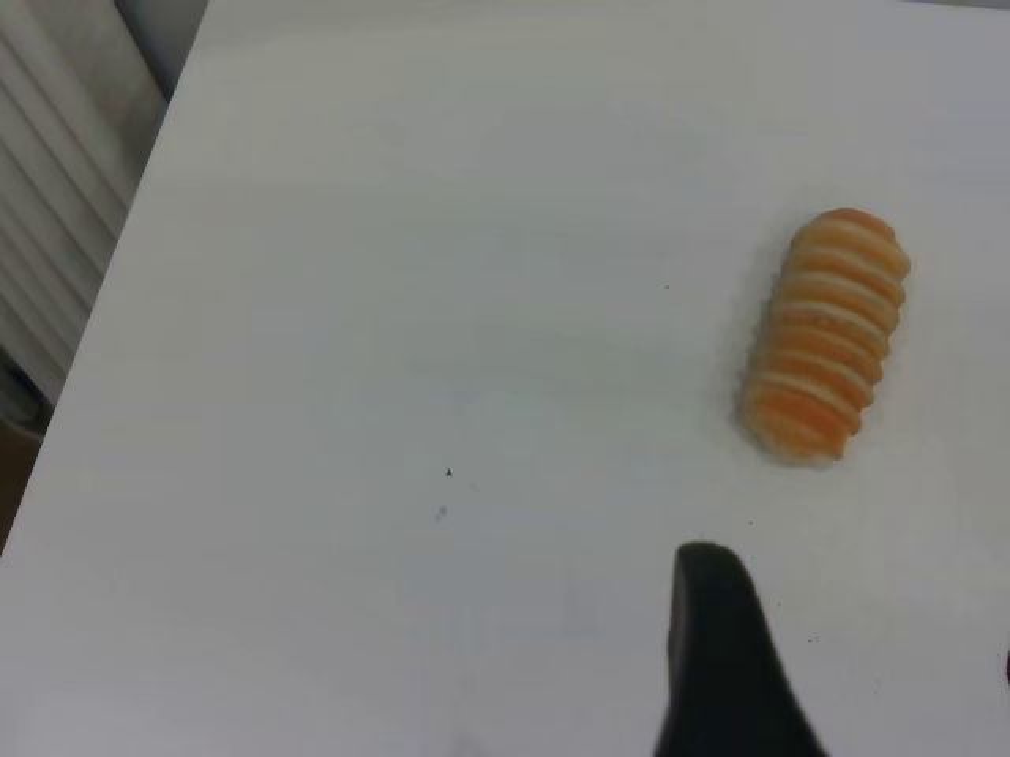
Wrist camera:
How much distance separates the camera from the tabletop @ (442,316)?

53.8 cm

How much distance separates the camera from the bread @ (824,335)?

47.9 cm

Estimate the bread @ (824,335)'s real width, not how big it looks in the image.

6.3 cm

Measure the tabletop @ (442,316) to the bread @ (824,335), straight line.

20.2 cm

